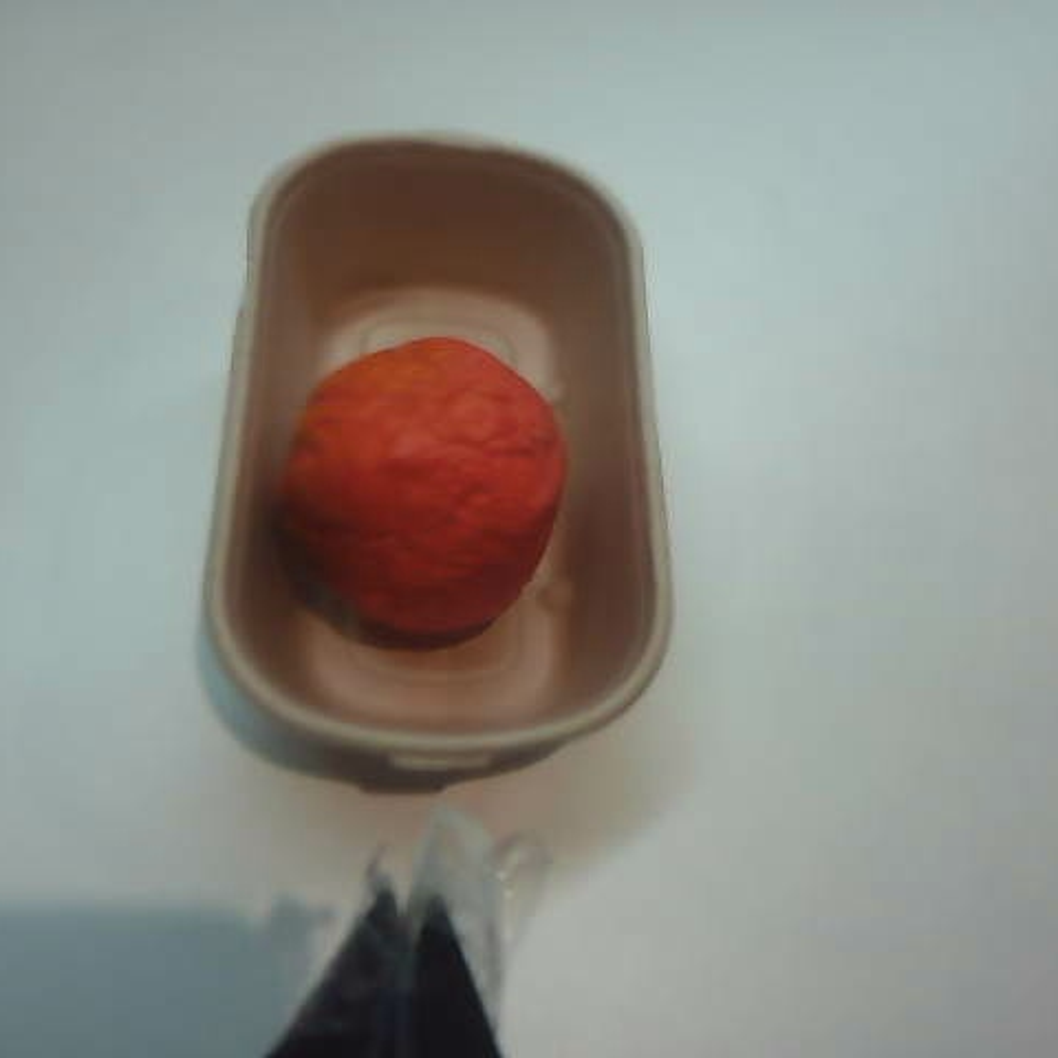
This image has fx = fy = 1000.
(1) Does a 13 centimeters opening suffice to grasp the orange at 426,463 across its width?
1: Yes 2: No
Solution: 1
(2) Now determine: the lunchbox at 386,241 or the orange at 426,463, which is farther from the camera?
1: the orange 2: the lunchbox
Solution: 2
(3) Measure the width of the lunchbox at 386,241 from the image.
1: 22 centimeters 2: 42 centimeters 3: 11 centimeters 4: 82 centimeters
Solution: 3
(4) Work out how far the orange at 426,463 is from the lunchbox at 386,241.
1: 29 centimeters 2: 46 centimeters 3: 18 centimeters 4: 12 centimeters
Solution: 4
